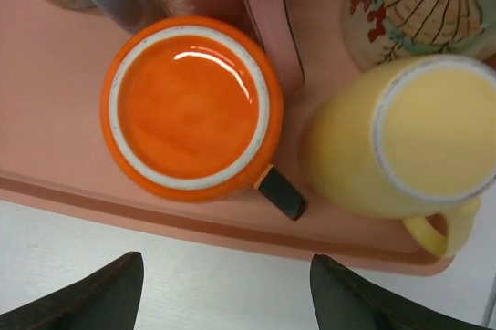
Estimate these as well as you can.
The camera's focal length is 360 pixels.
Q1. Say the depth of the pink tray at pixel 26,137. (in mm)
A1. 246 mm.

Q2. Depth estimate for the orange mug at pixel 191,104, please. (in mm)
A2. 157 mm.

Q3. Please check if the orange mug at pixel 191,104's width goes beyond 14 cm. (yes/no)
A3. No.

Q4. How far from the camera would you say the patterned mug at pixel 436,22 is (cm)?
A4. 14.9 cm.

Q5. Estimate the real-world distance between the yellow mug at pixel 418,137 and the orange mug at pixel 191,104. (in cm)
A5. 9.3 cm.

